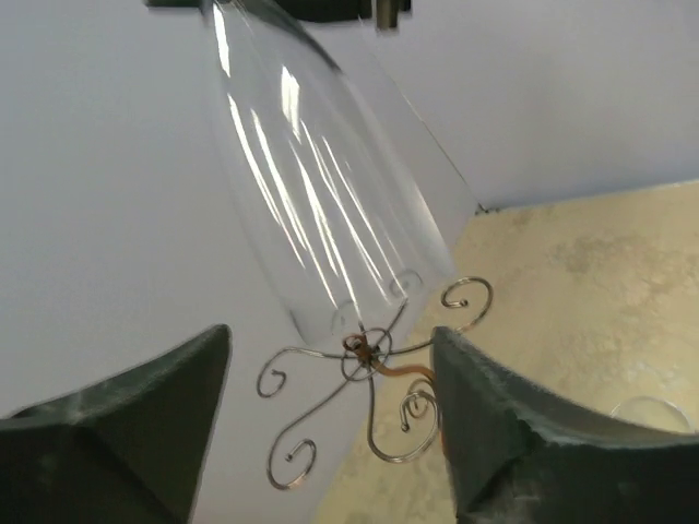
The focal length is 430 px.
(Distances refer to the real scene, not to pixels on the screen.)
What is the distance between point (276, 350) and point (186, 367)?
61.7 centimetres

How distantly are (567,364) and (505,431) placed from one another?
603 mm

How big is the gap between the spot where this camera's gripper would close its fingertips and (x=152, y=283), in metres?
0.530

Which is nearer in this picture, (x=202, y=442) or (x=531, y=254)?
(x=202, y=442)

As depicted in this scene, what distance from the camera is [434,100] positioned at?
0.875 m

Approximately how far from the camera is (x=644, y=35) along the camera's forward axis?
1.939 ft

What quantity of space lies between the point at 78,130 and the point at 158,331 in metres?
0.286

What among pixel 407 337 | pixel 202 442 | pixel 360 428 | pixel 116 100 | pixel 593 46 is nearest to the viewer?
pixel 202 442

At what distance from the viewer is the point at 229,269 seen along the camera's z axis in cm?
66.7

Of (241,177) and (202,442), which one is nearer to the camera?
(202,442)

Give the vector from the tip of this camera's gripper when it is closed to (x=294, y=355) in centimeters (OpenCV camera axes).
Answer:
(-9.6, 12.8, 57.9)

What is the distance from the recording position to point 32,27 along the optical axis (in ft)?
1.683

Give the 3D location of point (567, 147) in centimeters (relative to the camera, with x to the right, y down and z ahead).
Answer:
(39.9, -22.1, 79.1)

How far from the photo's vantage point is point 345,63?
0.812 m

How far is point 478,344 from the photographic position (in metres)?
0.736

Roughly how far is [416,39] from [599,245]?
49.1cm

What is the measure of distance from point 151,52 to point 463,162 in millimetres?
654

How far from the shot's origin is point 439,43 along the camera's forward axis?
766 mm

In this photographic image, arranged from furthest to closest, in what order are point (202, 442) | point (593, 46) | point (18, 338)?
point (593, 46), point (18, 338), point (202, 442)

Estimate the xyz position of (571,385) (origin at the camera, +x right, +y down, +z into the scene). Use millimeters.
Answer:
(298, 165, 579)

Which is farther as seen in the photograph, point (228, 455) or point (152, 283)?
point (228, 455)

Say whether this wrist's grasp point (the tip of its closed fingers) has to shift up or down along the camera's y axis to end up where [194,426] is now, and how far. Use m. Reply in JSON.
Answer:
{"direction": "down", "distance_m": 0.019}

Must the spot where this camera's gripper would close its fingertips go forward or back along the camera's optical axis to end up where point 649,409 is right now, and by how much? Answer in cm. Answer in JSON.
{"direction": "forward", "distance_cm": 35.1}

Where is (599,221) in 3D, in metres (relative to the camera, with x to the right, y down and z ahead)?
(0.431, -0.079, 0.744)

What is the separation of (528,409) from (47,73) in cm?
66.3

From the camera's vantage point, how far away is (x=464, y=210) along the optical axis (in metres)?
1.011

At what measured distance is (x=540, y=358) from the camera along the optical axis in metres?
0.639
